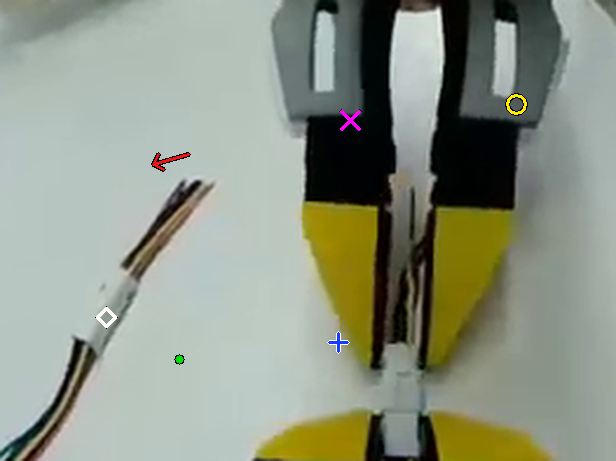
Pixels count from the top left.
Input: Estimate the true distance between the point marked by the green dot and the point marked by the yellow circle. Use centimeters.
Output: The distance from the point marked by the green dot to the point marked by the yellow circle is 13.7 cm.
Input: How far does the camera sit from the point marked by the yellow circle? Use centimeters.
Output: The point marked by the yellow circle lies at roughly 11.5 cm from the camera.
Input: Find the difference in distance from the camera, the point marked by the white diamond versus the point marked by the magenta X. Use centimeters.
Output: Compared with the point marked by the magenta X, the point marked by the white diamond is farther from the lens by 6.1 cm.
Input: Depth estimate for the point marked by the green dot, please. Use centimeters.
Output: The point marked by the green dot sits 16.8 cm from the camera.
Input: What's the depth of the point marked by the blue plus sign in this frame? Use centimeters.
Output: The range from the camera to the point marked by the blue plus sign is 16.0 cm.
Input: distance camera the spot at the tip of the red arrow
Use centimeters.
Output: The camera is separated from the spot at the tip of the red arrow by 26.3 cm.
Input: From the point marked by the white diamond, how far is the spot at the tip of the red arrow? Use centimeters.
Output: The distance from the point marked by the white diamond to the spot at the tip of the red arrow is 10.3 cm.
